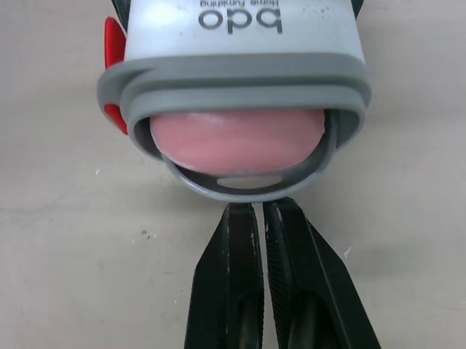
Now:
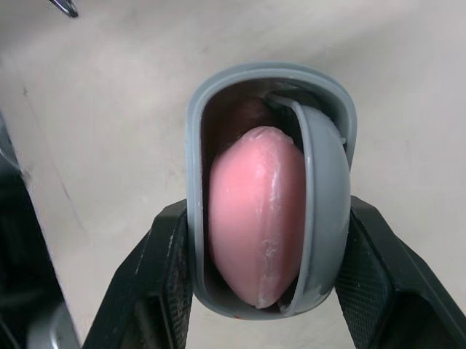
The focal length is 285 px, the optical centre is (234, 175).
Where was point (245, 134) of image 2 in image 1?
moved
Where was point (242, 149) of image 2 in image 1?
moved
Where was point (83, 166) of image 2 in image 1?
[25, 107]
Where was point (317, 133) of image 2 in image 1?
moved
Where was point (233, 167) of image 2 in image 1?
moved
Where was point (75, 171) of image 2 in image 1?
[9, 109]
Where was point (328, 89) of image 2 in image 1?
moved
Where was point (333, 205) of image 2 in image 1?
moved
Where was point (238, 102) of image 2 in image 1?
moved
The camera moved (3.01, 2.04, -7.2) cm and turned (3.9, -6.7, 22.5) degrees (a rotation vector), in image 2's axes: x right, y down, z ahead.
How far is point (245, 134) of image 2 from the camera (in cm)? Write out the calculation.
In image 1: it moved, so can't triangulate
Depth ≈ 7.0 cm
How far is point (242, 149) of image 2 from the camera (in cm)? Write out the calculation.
In image 1: it moved, so can't triangulate
Depth ≈ 6.7 cm
